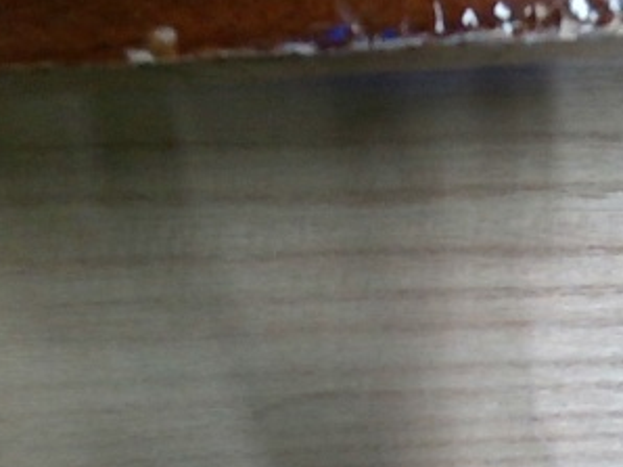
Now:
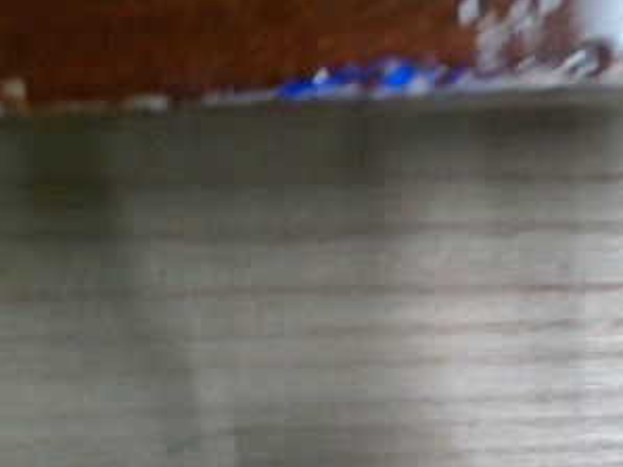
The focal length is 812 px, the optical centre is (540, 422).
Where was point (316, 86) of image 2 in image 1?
[466, 31]
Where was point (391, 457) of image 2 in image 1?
[476, 421]
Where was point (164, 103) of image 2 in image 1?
[312, 50]
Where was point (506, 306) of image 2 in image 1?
[593, 268]
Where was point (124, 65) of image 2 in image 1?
[272, 10]
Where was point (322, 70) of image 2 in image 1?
[472, 14]
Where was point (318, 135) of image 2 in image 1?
[407, 93]
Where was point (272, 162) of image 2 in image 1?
[360, 121]
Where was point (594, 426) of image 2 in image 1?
out of view
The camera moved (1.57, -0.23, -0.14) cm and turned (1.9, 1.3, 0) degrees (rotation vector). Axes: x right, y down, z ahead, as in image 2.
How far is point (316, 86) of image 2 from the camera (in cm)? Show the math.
In image 1: (466, 31)
Lens distortion: small
Corrected for the turn = (466, 31) rotated by (-1.9, -1.3, 0) degrees = (449, 63)
Parallax in x = 449 - 316 = 133 px
Pixels from centre = 449 - 540 = -91 px
Depth = (focal length × move right - pixels from centre × move ahead) / parallax = (812 × 1.57 - (-91) × (-0.14)) / 133 = (1274.84 - 12.74) / 133 = 1262.1 / 133 = 9.5 cm
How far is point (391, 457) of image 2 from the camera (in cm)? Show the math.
In image 1: (476, 421)
Lens distortion: small
Corrected for the turn = (476, 421) rotated by (-1.9, -1.3, 0) degrees = (457, 448)
Parallax in x = 457 - 391 = 66 px
Pixels from centre = 457 - 540 = -83 px
Depth = (focal length × move right - pixels from centre × move ahead) / parallax = (812 × 1.57 - (-83) × (-0.14)) / 66 = (1274.84 - 11.62) / 66 = 1263.22 / 66 = 19.1 cm
